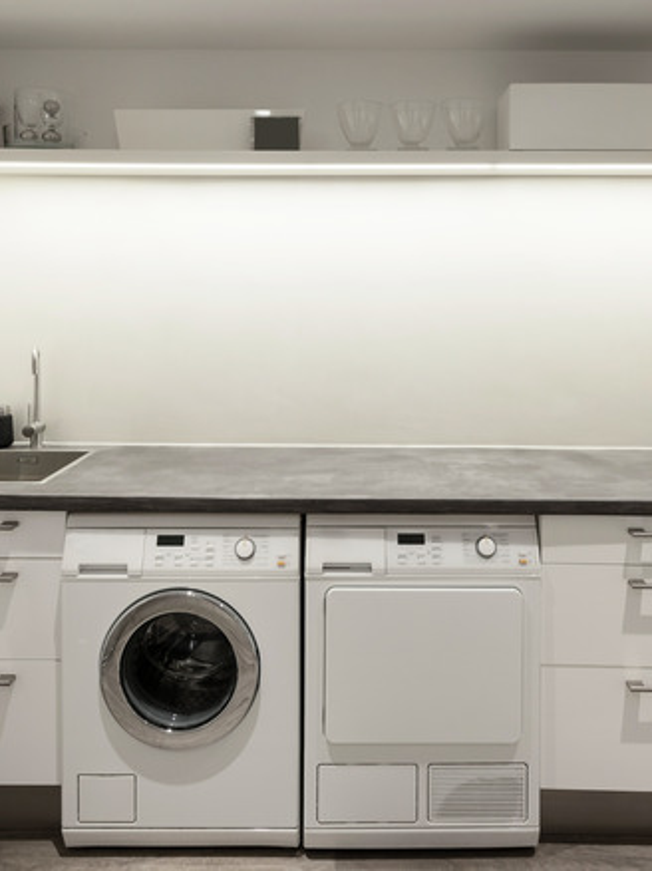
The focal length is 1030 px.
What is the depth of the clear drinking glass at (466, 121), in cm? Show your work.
Edge pixels: (464, 99), (464, 149)
Real size ~ 14.6 cm
Size in pixels = 149 - 99 = 50 px
Depth = focal length * real size / size in pixels = 1030 * 14.6 / 50 = 300.8 cm
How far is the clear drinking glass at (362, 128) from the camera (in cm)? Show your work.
Edge pixels: (359, 100), (359, 150)
Real size ~ 14.7 cm
Size in pixels = 150 - 100 = 50 px
Depth = focal length * real size / size in pixels = 1030 * 14.7 / 50 = 302.8 cm
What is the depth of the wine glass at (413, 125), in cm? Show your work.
Edge pixels: (413, 101), (413, 149)
Real size ~ 14.0 cm
Size in pixels = 149 - 101 = 48 px
Depth = focal length * real size / size in pixels = 1030 * 14.0 / 48 = 300.4 cm
